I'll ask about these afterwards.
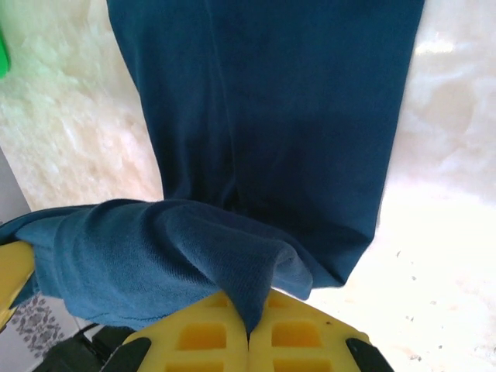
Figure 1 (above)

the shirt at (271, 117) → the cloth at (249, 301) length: 5.5 inches
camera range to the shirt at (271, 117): 7.7 inches
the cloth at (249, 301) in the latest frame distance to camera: 3.1 inches
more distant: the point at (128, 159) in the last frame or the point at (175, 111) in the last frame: the point at (128, 159) in the last frame
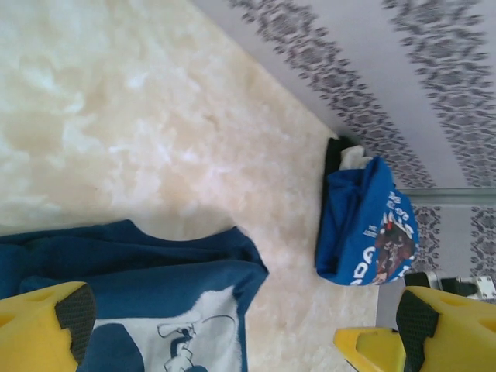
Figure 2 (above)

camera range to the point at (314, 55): 15.1 inches
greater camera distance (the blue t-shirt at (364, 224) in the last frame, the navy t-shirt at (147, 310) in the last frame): the blue t-shirt
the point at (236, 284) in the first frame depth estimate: 3.2 inches
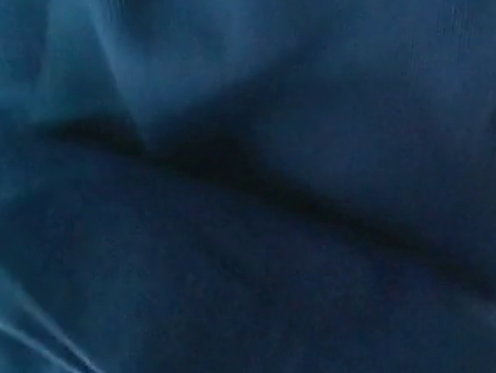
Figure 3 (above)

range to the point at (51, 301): 4.6 inches
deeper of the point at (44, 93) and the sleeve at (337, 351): the point at (44, 93)
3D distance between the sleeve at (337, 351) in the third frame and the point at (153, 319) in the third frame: 1.1 inches
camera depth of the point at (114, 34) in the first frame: 9.2 inches
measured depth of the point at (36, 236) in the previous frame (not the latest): 8.7 inches
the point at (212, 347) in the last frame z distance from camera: 4.2 inches
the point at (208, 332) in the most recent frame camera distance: 4.3 inches
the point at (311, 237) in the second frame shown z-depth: 20.0 inches
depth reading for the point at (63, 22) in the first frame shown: 10.8 inches
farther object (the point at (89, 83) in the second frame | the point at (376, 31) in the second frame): the point at (376, 31) in the second frame
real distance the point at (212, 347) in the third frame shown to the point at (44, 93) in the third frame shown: 2.7 inches
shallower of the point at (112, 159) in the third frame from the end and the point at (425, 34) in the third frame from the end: the point at (425, 34) in the third frame from the end
